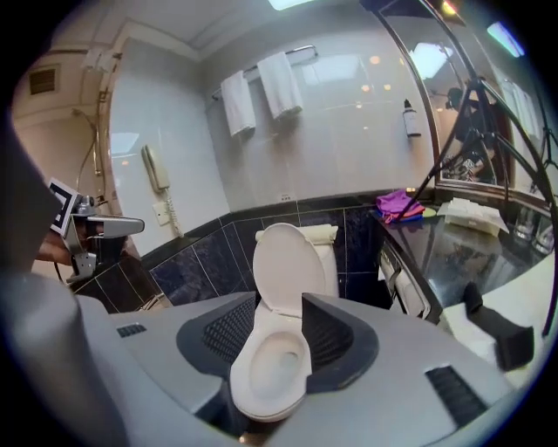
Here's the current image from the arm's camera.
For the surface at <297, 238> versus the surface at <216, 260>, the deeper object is the surface at <216, 260>.
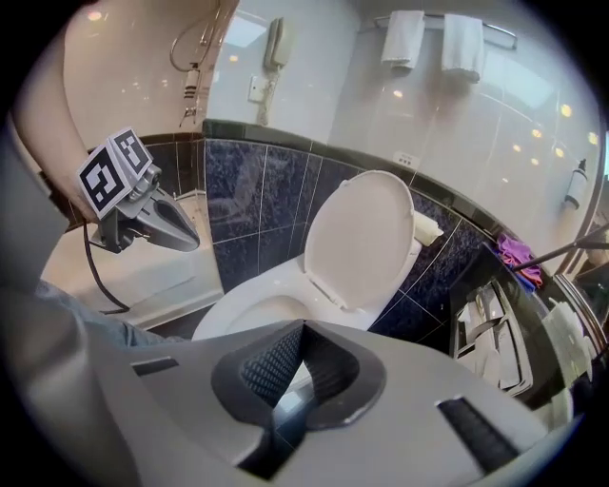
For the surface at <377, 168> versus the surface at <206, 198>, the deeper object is the surface at <377, 168>.
